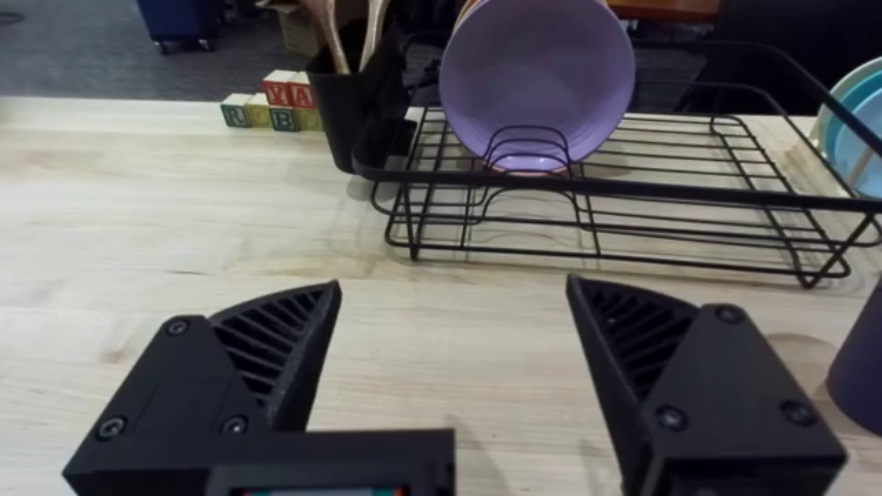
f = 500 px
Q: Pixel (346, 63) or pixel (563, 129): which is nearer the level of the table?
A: pixel (563, 129)
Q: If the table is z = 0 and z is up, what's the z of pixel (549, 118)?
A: about 5.8 centimetres
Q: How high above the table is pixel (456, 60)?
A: about 11.4 centimetres
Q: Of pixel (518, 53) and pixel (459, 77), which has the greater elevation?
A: pixel (518, 53)
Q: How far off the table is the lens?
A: about 28.6 centimetres
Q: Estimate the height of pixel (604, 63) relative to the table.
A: about 11.5 centimetres
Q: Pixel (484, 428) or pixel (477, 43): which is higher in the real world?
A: pixel (477, 43)
